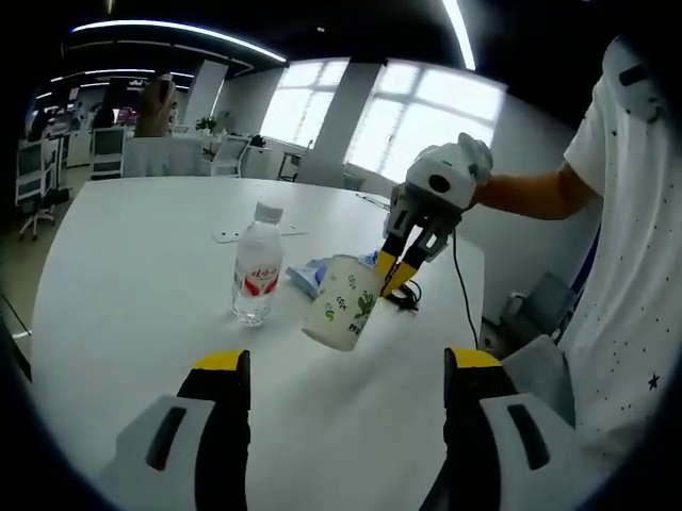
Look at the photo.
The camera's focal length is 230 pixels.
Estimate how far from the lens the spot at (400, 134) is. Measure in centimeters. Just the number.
252.4
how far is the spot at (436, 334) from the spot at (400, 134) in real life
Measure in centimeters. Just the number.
273.2
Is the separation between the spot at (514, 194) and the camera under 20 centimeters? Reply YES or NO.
NO.
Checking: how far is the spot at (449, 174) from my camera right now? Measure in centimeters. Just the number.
19.3
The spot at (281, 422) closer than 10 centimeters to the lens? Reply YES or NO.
NO.
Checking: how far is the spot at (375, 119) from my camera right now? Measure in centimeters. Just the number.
267.2
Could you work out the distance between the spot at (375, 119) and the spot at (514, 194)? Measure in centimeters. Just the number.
297.8
